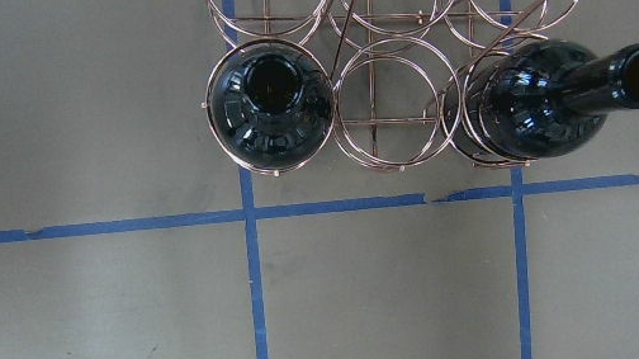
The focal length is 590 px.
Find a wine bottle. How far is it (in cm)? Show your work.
Location: (547, 95)
Edge pixels: (544, 41), (593, 135)
Size in pixels = sqrt((593 - 544)^2 + (135 - 41)^2) = 106 px
Actual size: about 6.3 cm
Depth = focal length * actual size / size in pixels = 590 * 6.3 / 106 = 35.1 cm
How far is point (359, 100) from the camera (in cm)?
50.6
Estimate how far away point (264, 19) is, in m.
0.494
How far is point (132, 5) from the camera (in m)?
0.488
